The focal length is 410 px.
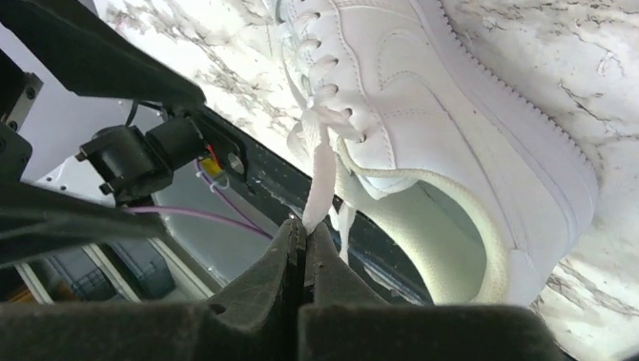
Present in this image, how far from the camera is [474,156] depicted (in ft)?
0.608

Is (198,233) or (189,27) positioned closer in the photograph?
(189,27)

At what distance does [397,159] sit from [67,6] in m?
0.152

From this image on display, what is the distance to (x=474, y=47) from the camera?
0.232 metres

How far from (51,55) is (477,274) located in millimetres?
234

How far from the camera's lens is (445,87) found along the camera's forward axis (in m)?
0.196

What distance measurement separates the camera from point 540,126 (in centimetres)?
21.9

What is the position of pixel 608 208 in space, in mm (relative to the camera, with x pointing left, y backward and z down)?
(-162, -227, 15)

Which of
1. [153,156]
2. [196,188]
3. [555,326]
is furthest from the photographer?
[196,188]

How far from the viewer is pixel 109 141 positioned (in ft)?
1.581

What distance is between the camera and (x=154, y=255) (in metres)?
2.526

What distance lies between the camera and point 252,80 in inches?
16.36

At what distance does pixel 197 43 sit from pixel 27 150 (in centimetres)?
28.6

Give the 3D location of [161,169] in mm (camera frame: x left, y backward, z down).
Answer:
(195, -513, -14)

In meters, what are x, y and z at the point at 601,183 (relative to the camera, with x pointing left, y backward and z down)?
(-0.154, -0.222, 0.002)

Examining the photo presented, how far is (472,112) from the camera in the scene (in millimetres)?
197

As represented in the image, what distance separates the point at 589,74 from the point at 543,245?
0.284ft

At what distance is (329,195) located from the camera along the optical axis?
0.138 meters

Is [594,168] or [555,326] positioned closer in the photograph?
[594,168]

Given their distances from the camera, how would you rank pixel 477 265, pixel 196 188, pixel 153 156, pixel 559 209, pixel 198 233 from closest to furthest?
pixel 559 209, pixel 477 265, pixel 153 156, pixel 196 188, pixel 198 233

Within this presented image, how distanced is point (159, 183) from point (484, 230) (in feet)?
1.417

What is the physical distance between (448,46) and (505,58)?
0.032 metres

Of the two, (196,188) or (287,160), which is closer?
(287,160)
